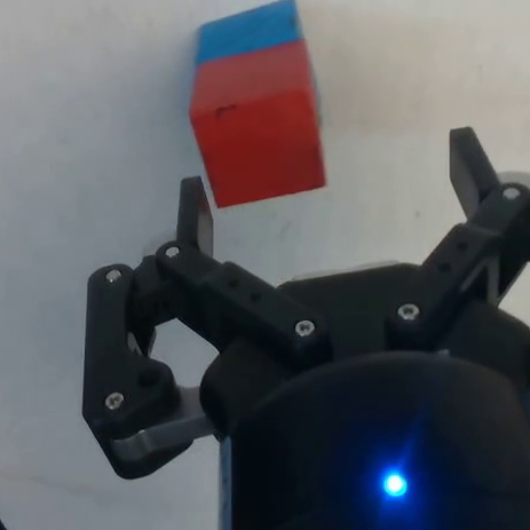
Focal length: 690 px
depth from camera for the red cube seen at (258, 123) About 28.1 cm.
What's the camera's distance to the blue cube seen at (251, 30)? About 33.0 cm.
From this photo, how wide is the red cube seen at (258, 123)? About 5.1 cm.
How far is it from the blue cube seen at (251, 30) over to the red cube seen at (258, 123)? About 7.3 cm.
